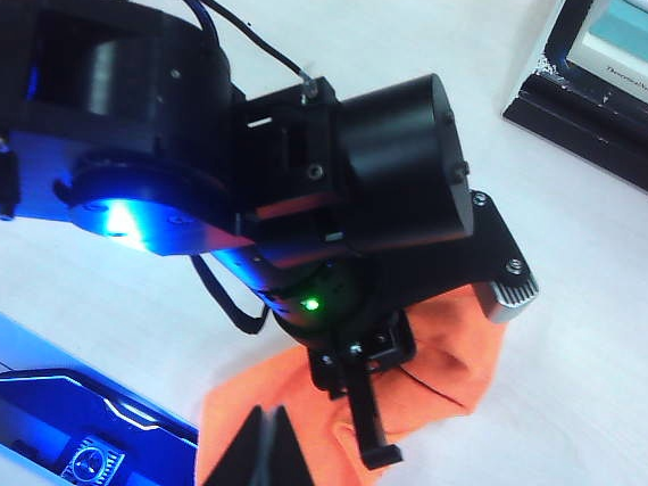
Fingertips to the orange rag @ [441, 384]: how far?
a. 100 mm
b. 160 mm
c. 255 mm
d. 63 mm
c
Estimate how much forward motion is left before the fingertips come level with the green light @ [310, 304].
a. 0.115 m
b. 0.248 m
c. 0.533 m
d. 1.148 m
a
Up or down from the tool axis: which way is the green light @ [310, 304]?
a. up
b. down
b
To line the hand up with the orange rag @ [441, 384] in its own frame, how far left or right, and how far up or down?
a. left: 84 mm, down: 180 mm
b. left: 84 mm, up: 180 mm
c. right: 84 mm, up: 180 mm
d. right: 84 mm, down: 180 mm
d
